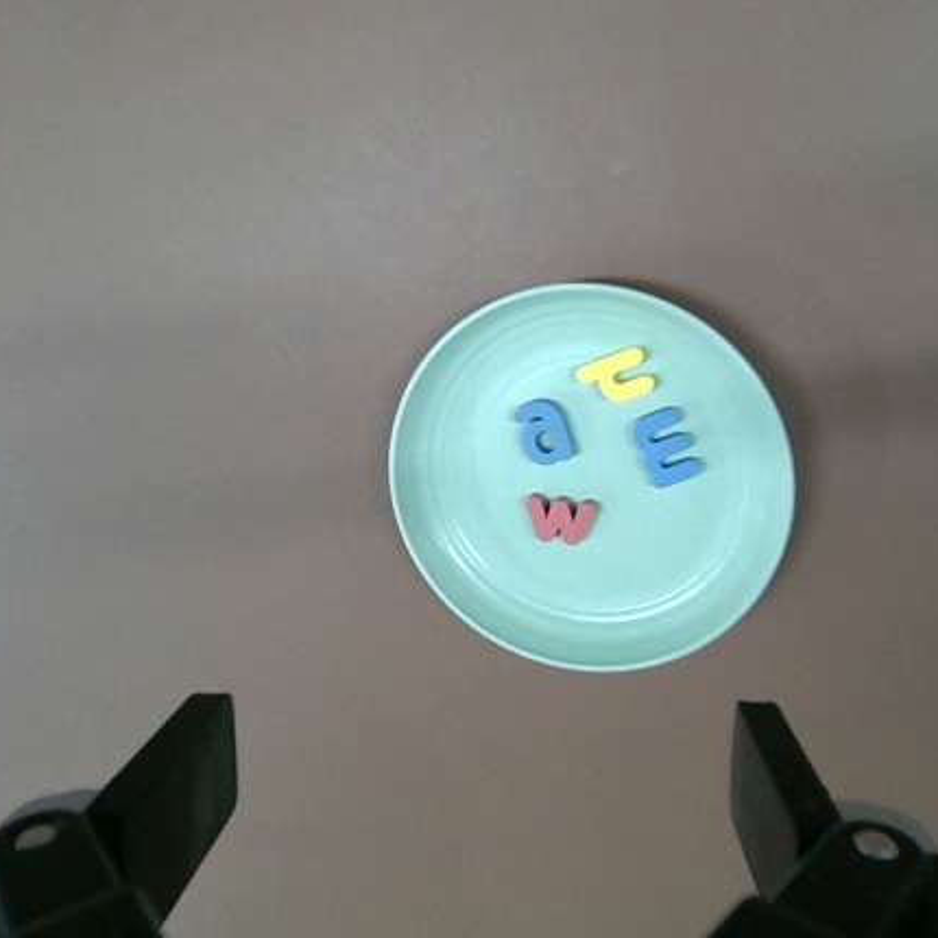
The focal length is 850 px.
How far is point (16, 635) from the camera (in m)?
0.55
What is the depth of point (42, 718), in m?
0.56
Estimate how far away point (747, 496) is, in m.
0.41
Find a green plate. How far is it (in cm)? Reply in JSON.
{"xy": [675, 557], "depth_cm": 43.1}
